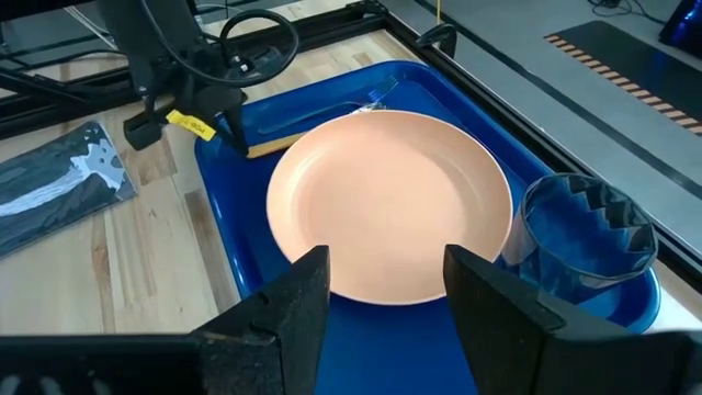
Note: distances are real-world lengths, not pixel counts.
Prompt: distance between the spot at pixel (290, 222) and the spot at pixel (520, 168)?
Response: Roughly 0.275 metres

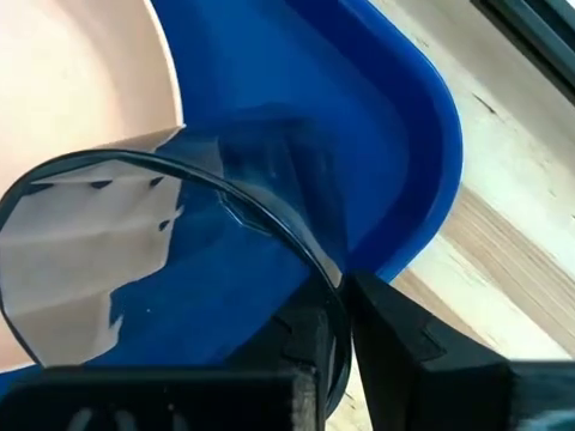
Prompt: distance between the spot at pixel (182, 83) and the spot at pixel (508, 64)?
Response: Roughly 0.163 metres

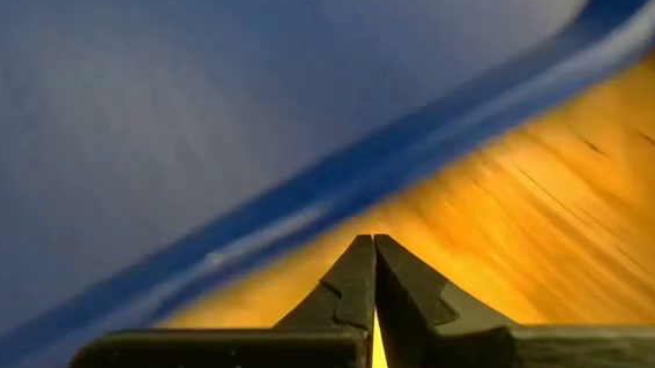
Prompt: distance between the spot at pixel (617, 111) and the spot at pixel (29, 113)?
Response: Roughly 0.201 metres

